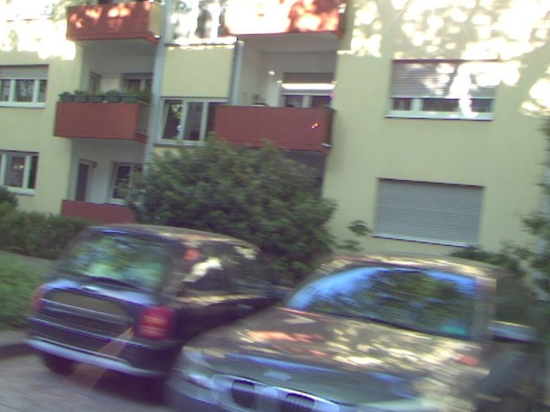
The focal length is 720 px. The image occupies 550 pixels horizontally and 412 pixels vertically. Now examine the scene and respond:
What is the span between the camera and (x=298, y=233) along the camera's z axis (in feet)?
46.9

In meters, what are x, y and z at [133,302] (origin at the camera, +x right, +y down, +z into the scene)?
(-1.15, 0.75, 5.72)

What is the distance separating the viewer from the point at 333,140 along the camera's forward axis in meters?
17.8

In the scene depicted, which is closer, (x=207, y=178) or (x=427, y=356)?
(x=427, y=356)

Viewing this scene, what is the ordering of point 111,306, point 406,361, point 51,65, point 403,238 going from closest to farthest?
1. point 406,361
2. point 111,306
3. point 403,238
4. point 51,65

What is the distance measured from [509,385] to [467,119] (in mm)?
12152

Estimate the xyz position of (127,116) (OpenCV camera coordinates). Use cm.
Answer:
(-412, -238, 1970)

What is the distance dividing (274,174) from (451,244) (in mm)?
4320

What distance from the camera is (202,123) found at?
64.3 feet

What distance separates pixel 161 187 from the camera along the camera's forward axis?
49.5ft

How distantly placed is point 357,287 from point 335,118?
11.6 metres

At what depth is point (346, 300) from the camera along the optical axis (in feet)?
21.4

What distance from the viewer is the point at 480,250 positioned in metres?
16.1

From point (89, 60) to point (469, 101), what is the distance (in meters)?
11.6

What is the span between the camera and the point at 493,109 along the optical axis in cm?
1635

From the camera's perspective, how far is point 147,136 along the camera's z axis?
20287mm

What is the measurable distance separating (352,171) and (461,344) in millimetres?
12837

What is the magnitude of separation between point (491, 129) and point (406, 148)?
1.89 m

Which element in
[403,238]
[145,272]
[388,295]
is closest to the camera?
[388,295]

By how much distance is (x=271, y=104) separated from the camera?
20.0 metres

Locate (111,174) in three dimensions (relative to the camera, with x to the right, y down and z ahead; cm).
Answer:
(-523, -99, 2245)

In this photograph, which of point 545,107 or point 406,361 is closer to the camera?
point 406,361

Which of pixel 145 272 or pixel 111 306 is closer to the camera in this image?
pixel 111 306
